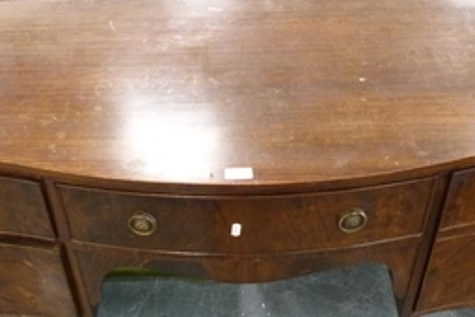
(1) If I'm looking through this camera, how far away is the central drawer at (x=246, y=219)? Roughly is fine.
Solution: 1.4 meters
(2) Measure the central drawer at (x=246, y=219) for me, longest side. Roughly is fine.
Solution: 0.6 meters
